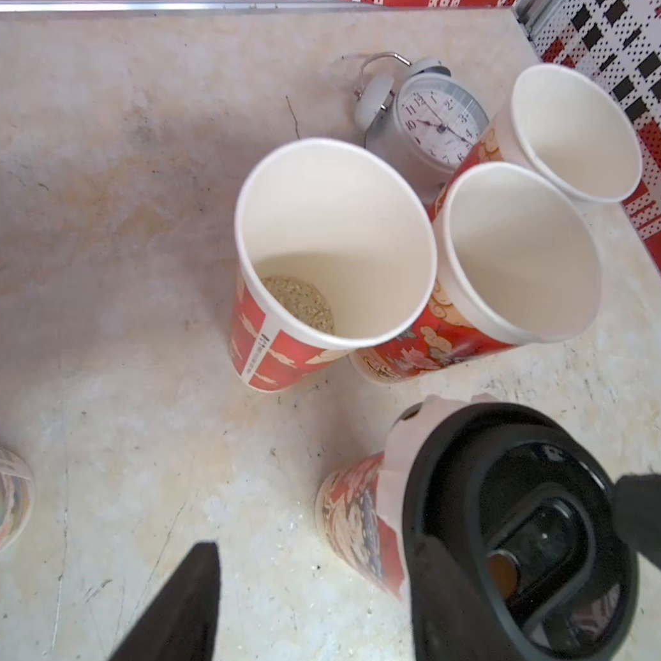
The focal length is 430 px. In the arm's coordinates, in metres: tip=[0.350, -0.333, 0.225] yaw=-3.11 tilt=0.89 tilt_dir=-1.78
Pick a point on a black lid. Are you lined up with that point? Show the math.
Black lid: at (508, 489)
Spot straight below the gripper: (223, 526)
Offset right in the picture ≈ 0.078 m
Offset up in the picture ≈ 0.016 m
Picture right, in the arm's axes = (cos(yaw), sin(yaw)) = (cos(-3.11), sin(-3.11)) = (-1.000, -0.032)
Picture up, in the arm's axes = (-sin(yaw), cos(yaw)) = (0.032, -1.000)
Move = offset right · picture right + offset up · picture up = 0.078 · (-1.000, -0.032) + 0.016 · (0.032, -1.000) = (-0.077, -0.018) m
Target = tip + move = (0.350, -0.333) + (-0.077, -0.018) = (0.273, -0.351) m
Distance to move = √((-0.077)² + (-0.018)²) = 0.079 m
Lined up (within 0.02 m)? 0.079 ≥ 0.02, so no
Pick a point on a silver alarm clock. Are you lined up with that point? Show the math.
Silver alarm clock: at (423, 120)
Spot straight below the gripper: (223, 526)
Offset right in the picture ≈ 0.152 m
Offset up in the picture ≈ 0.314 m
Picture right, in the arm's axes = (cos(yaw), sin(yaw)) = (cos(-3.11), sin(-3.11)) = (-1.000, -0.032)
Picture up, in the arm's axes = (-sin(yaw), cos(yaw)) = (0.032, -1.000)
Move = offset right · picture right + offset up · picture up = 0.152 · (-1.000, -0.032) + 0.314 · (0.032, -1.000) = (-0.142, -0.319) m
Target = tip + move = (0.350, -0.333) + (-0.142, -0.319) = (0.208, -0.652) m
Distance to move = √((-0.142)² + (-0.319)²) = 0.349 m
Lined up (within 0.02 m)? 0.349 ≥ 0.02, so no
